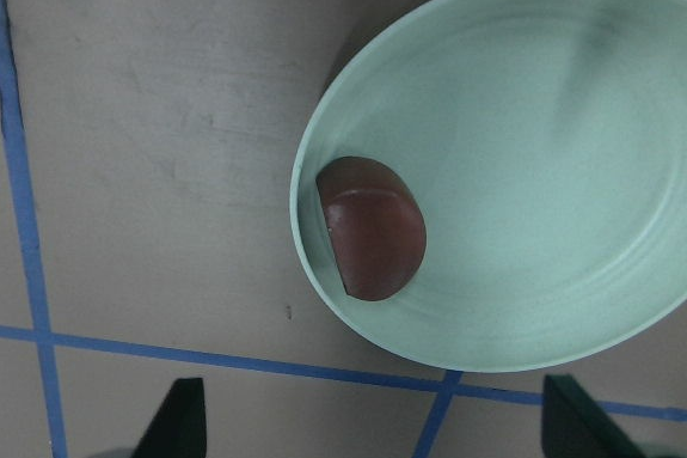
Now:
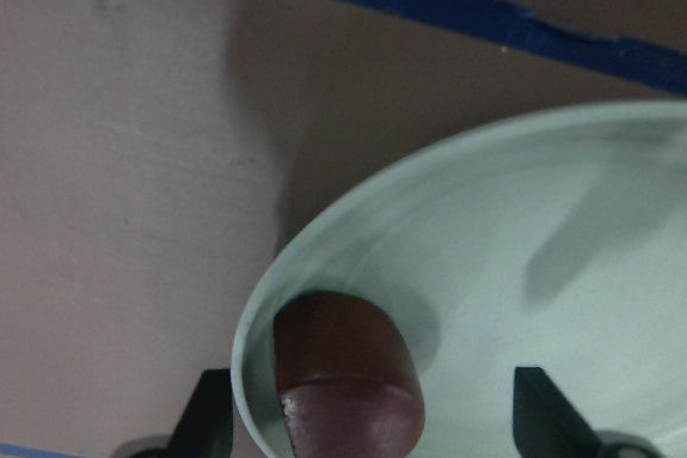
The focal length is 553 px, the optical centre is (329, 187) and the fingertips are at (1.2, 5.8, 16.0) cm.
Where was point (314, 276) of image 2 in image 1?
[341, 146]
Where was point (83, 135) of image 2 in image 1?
[184, 57]
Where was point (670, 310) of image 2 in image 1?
[596, 151]
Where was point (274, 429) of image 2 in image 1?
[326, 273]
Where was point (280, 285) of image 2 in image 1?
[318, 143]
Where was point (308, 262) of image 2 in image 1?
[335, 131]
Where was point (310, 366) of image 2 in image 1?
[343, 189]
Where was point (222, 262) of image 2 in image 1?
[277, 147]
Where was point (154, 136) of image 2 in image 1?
[230, 52]
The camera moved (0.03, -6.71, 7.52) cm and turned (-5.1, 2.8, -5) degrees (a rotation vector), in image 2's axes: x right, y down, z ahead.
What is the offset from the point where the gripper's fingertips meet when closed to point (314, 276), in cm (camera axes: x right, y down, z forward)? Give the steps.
In image 1: (341, 146)
Lens distortion: small
With the camera's turn undone = (341, 146) rotated by (5.1, -2.8, 5) degrees = (320, 96)
Shift in y = 96 - 276 = -180 px
Pixels from centre = 96 - 187 = -91 px
Depth = (focal length × move down - pixels from centre × move ahead) / shift = (553 × (-6.71) - (-91) × 7.52) / (-180) = (-3710.63 - (-684.32)) / (-180) = -3026.31 / (-180) = 16.8 cm
Right of the camera = (x - centre x) × depth / focal length = (314 - 329) × 16.8 / 553 = -0.5 cm
Down from the camera = (y - centre y) × depth / focal length = (276 - 187) × 16.8 / 553 = 2.7 cm
Offset = (right, down, depth) - fingertips = (-0.5, 2.7, 16.8) - (1.2, 5.8, 16.0) = (-1.7, -3.1, 0.8) cm
Between the fingers? no
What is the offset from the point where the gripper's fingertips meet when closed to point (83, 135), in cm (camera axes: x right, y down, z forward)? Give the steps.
In image 1: (184, 57)
Lens distortion: small
With the camera's turn undone = (184, 57) rotated by (5.1, -2.8, 5) degrees = (165, -12)
Shift in y = -12 - 135 = -147 px
Pixels from centre = -12 - 187 = -199 px
Depth = (focal length × move down - pixels from centre × move ahead) / shift = (553 × (-6.71) - (-199) × 7.52) / (-147) = (-3710.63 - (-1496.48)) / (-147) = -2214.15 / (-147) = 15.1 cm
Right of the camera = (x - centre x) × depth / focal length = (83 - 329) × 15.1 / 553 = -6.7 cm
Down from the camera = (y - centre y) × depth / focal length = (135 - 187) × 15.1 / 553 = -1.4 cm
Offset = (right, down, depth) - fingertips = (-6.7, -1.4, 15.1) - (1.2, 5.8, 16.0) = (-7.9, -7.2, -0.9) cm
Between the fingers? no
